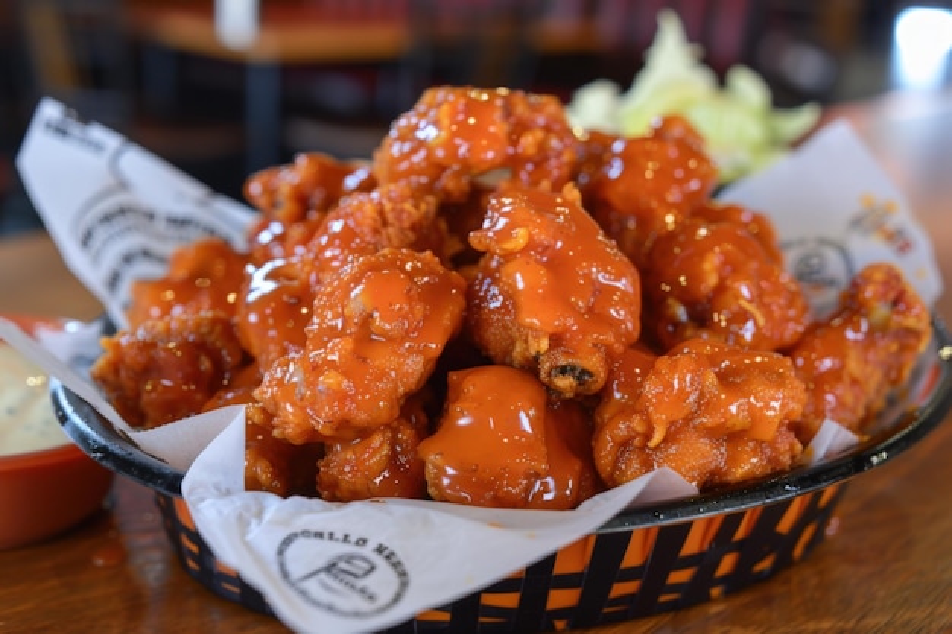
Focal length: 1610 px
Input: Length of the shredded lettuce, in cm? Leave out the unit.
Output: 10.0
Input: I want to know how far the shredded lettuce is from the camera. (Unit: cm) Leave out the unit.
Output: 70.8
